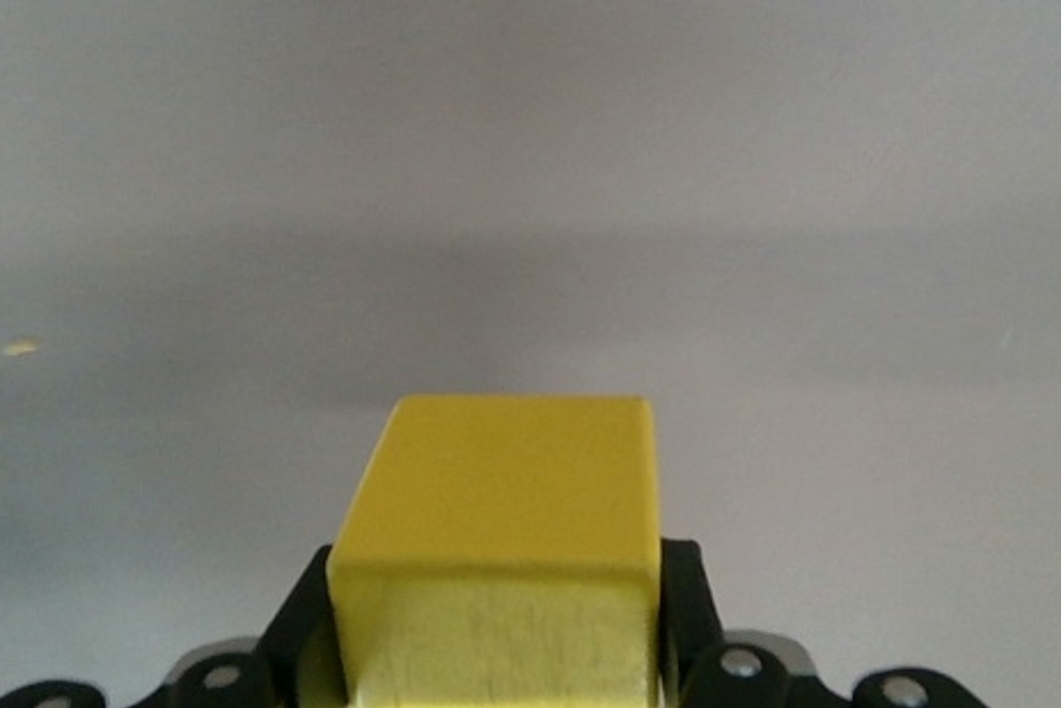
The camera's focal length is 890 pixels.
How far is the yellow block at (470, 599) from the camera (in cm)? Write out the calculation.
True span ≈ 4.7 cm
Endpoints: (333, 599), (658, 599)
Apparent span = 658 − 333 = 325 px
Depth = focal length × true span / apparent span = 890 × 4.7 / 325 = 12.9 cm
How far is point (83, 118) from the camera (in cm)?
24.7
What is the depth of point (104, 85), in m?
0.24
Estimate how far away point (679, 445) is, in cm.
28.4
